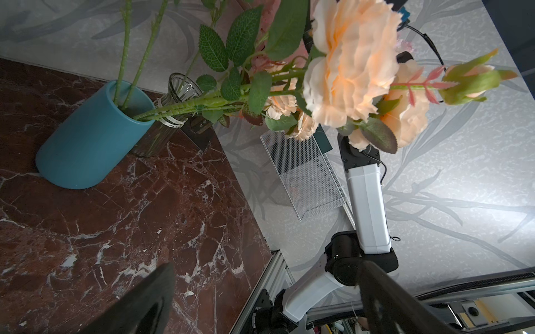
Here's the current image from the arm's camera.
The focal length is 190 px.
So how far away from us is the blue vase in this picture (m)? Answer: 0.275
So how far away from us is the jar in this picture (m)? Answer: 0.436
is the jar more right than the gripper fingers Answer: No.
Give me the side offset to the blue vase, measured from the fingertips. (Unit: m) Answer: left by 0.251
